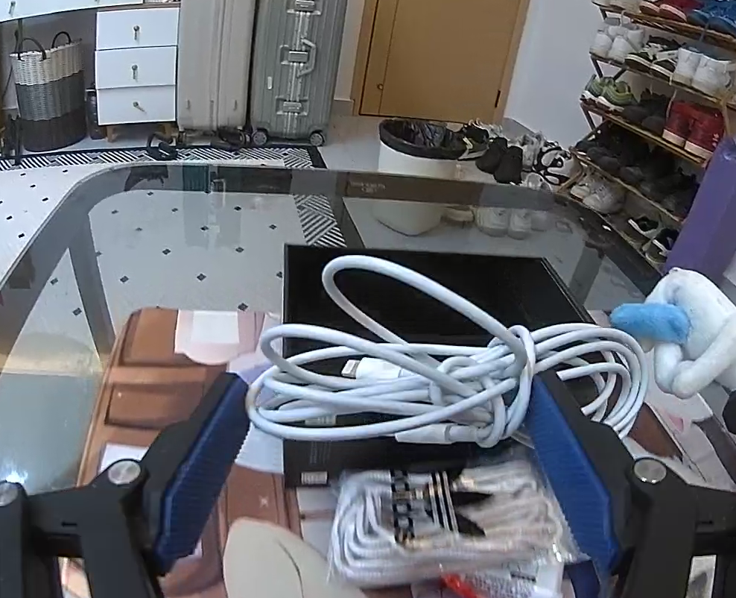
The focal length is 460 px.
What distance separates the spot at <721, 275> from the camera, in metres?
1.267 metres
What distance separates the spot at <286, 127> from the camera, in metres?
1.757 metres
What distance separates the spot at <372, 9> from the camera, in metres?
1.954 metres
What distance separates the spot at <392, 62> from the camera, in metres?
2.167 metres
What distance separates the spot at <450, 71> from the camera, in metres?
2.278 metres
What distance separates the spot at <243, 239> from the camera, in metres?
0.406 metres
